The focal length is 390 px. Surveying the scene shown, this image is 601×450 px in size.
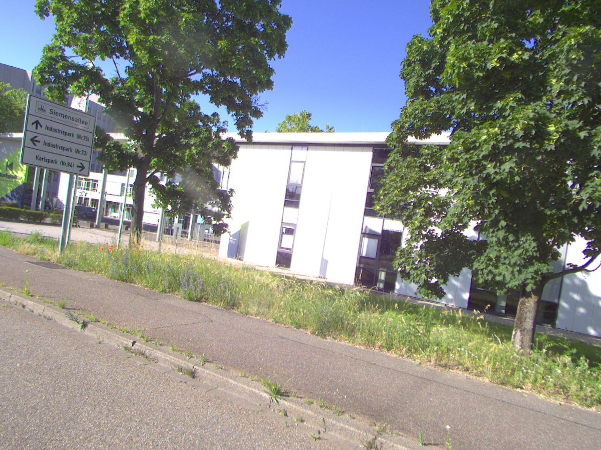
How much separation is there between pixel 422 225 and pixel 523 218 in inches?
98.5

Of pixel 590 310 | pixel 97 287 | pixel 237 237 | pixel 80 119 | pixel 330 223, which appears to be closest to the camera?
pixel 97 287

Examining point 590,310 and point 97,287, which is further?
point 590,310

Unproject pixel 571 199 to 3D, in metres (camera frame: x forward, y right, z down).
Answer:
(10.40, 7.01, -0.64)

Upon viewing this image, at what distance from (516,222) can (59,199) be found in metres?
89.1

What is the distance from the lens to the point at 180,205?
17659 millimetres

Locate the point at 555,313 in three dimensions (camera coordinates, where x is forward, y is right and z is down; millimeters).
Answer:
(17535, 11266, 3795)

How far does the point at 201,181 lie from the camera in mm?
17354

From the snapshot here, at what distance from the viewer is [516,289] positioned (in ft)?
26.9

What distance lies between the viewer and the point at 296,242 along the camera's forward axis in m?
24.2

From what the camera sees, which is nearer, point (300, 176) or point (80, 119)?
point (80, 119)

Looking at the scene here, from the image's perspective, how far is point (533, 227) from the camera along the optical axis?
630 centimetres

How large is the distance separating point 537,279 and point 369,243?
14.5 metres

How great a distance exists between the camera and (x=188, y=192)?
18.1 m

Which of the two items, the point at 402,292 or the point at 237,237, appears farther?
the point at 237,237

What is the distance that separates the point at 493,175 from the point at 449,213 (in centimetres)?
365

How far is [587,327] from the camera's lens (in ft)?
55.4

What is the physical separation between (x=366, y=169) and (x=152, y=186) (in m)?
12.2

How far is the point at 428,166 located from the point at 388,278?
35.1 feet

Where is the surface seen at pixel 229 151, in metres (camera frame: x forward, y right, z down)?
(12.46, -2.27, -2.26)

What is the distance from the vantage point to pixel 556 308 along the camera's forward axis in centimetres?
1813

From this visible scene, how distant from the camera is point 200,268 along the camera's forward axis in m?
8.63

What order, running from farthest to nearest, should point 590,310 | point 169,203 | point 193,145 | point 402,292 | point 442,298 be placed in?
point 402,292 → point 590,310 → point 169,203 → point 193,145 → point 442,298
